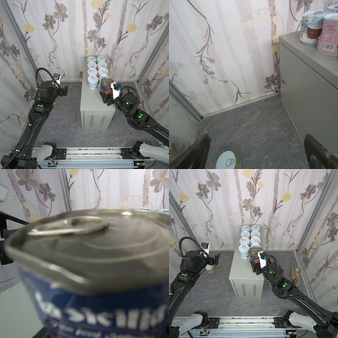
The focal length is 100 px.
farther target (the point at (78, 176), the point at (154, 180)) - The point at (78, 176)
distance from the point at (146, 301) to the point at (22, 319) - 14 centimetres
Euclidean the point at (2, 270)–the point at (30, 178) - 48 centimetres
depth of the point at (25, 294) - 17 centimetres
